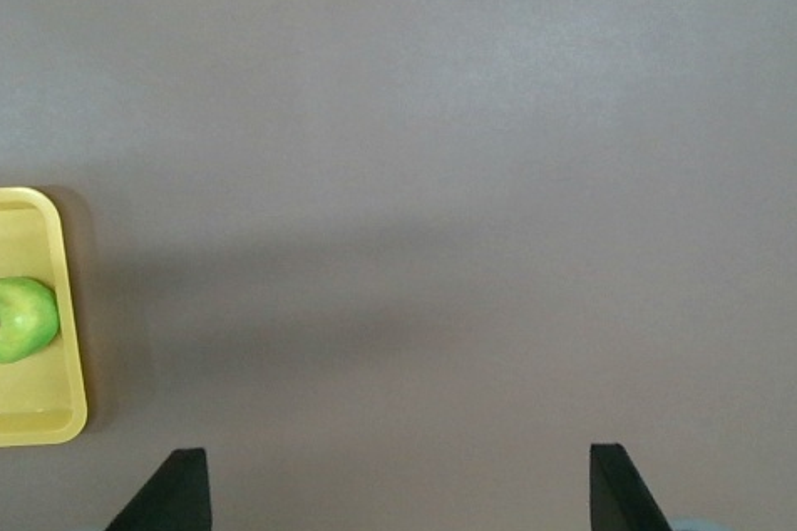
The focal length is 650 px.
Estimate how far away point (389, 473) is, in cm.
68.7
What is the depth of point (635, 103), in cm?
62.4
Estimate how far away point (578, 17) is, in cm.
61.4
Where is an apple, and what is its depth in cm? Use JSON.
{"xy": [9, 319], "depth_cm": 60.1}
